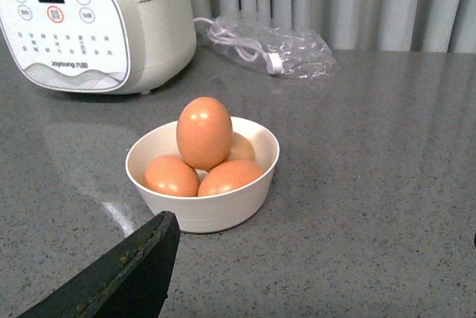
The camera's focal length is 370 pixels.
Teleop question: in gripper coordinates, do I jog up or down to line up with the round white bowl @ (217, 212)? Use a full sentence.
To aim directly at the round white bowl @ (217, 212), the end effector must shift, in its own frame, down.
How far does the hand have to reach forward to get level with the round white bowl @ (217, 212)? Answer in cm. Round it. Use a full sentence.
Along the gripper's pointing direction, the round white bowl @ (217, 212) lies ahead of the fingertips by 12 centimetres.
